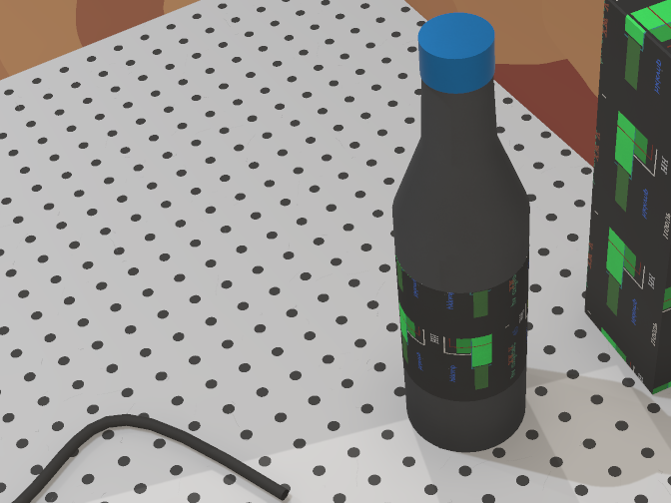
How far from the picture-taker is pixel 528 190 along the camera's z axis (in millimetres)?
829

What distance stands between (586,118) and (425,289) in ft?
0.948

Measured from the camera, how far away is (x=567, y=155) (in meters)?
0.847

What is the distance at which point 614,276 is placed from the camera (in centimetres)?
70.8

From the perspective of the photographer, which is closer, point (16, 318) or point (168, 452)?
point (168, 452)

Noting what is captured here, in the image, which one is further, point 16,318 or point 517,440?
point 16,318

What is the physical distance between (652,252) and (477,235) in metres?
0.106

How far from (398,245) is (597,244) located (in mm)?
134

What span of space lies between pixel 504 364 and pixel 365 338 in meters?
0.115

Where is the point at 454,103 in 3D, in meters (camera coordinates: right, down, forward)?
(0.047, -0.059, 0.564)

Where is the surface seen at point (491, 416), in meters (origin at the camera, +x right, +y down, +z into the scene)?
(0.075, 0.079, 0.685)

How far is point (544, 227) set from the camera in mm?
807

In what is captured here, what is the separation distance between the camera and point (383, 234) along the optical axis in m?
0.813

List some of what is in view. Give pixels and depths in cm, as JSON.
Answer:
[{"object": "bottle", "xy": [461, 250], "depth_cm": 60.2}]

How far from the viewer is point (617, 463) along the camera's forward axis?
0.690 meters

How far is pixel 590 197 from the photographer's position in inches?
32.30

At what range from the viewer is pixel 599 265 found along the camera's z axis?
2.361 feet

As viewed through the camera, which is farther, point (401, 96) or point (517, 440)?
point (401, 96)
